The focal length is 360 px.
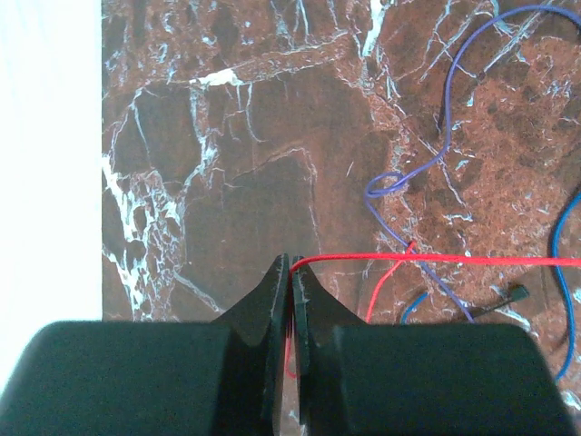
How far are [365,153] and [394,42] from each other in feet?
0.21

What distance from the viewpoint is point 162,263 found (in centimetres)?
31.9

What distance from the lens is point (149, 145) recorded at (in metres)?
0.31

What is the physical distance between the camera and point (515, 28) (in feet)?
0.55

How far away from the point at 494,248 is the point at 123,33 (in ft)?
1.13

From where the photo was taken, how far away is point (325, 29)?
0.716ft

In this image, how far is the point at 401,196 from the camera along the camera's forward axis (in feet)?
0.67

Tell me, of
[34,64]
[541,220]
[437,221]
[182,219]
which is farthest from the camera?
[34,64]

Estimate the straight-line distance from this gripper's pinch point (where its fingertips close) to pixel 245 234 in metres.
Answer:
0.12

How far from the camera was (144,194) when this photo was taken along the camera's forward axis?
0.32 metres

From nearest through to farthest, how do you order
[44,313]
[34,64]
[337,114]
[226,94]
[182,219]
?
[337,114] < [226,94] < [182,219] < [34,64] < [44,313]

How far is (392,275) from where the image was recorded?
8.26 inches

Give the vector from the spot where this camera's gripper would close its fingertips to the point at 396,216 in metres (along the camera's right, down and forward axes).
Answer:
(0.067, -0.019, 0.056)

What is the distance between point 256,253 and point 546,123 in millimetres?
188

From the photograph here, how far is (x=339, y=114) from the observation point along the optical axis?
0.22 metres

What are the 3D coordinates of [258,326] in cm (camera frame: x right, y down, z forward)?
(-0.7, 2.3, 7.7)

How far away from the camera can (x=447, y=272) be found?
0.636 feet

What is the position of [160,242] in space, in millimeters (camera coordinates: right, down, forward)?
(-118, 21, 318)

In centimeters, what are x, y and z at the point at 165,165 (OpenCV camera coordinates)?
(-10.9, -4.6, 30.5)

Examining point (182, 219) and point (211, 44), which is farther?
point (182, 219)

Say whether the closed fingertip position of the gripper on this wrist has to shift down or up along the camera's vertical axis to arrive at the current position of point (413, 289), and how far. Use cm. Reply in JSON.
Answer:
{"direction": "down", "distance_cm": 2.2}

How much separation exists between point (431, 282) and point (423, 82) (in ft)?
0.36

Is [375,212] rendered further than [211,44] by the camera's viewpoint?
No

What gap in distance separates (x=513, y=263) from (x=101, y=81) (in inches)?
14.74

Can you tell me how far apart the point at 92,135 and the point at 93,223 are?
0.297ft

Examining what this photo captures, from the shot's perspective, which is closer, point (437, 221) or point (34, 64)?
point (437, 221)

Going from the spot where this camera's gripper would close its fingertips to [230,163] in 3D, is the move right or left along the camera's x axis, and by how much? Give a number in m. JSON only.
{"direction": "left", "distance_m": 0.040}
